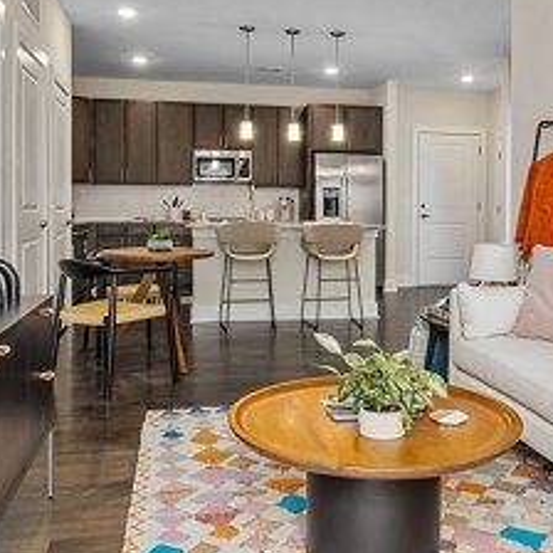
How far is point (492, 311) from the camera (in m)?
3.350
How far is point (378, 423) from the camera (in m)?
2.047
